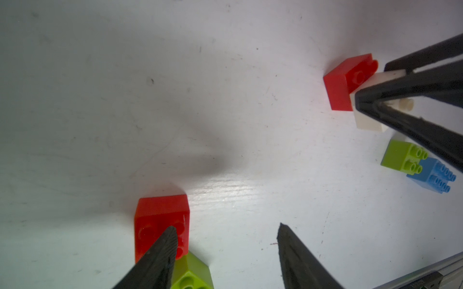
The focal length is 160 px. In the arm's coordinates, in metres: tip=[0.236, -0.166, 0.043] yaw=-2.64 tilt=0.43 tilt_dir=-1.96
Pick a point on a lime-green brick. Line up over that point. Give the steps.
Lime-green brick: pixel (192, 272)
Spot straight below the gripper: (213, 201)
Offset right in the picture ≈ -0.021 m
Offset up in the picture ≈ -0.039 m
Picture right, in the arm's axes = (cos(yaw), sin(yaw)) = (cos(-2.64), sin(-2.64)) = (-0.877, -0.481)
Picture up, in the arm's axes = (-sin(yaw), cos(yaw)) = (0.481, -0.877)
Move = offset right × picture right + offset up × picture up = -0.021 × (-0.877, -0.481) + (-0.039) × (0.481, -0.877) = (0.000, 0.044) m
New position = tip + move = (0.236, -0.166) + (0.000, 0.044) = (0.236, -0.122) m
Distance to move = √(0.000² + 0.044²) = 0.044 m
Lined up already (within 0.02 m)? 0.044 ≥ 0.02, so no
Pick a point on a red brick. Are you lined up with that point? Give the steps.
Red brick: pixel (343, 82)
Spot straight below the gripper: (213, 201)
Offset right in the picture ≈ 0.099 m
Offset up in the picture ≈ 0.086 m
Picture right, in the arm's axes = (cos(yaw), sin(yaw)) = (cos(-2.64), sin(-2.64)) = (-0.877, -0.481)
Picture up, in the arm's axes = (-sin(yaw), cos(yaw)) = (0.481, -0.877)
Move = offset right × picture right + offset up × picture up = 0.099 × (-0.877, -0.481) + 0.086 × (0.481, -0.877) = (-0.045, -0.123) m
New position = tip + move = (0.236, -0.166) + (-0.045, -0.123) = (0.191, -0.289) m
Distance to move = √((-0.045)² + (-0.123)²) = 0.131 m
Lined up (within 0.02 m)? 0.131 ≥ 0.02, so no
